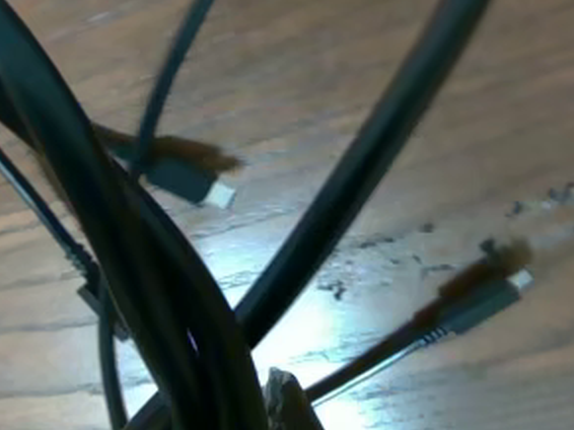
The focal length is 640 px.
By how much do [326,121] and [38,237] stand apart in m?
0.095

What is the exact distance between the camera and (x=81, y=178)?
81 mm

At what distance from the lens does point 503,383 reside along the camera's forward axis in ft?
0.661

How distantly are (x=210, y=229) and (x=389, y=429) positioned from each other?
8.7 cm

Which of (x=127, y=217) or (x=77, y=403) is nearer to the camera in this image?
(x=127, y=217)

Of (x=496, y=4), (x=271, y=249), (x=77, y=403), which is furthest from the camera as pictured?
(x=77, y=403)

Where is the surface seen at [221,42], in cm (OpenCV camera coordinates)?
(-1.8, -4.7, 17.3)

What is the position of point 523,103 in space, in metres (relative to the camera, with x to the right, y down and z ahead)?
(0.062, -0.029, 0.174)

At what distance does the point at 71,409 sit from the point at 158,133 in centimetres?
10.2

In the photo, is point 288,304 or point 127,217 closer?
point 127,217

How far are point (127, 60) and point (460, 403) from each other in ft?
0.474

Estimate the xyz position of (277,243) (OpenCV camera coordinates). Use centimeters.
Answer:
(-0.3, 0.8, 19.0)

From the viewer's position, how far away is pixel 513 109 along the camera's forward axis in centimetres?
17.5

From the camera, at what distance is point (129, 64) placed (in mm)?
176

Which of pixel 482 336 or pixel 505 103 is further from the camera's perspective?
pixel 482 336

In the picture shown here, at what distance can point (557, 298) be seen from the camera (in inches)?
7.54

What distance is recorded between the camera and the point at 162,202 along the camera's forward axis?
0.188 meters

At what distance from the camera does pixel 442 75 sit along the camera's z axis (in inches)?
6.79

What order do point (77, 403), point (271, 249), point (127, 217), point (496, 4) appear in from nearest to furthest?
point (127, 217)
point (496, 4)
point (271, 249)
point (77, 403)

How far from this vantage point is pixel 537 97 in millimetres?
174

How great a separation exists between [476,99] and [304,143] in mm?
47

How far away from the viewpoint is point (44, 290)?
7.87 inches

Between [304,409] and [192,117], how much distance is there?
0.380 feet
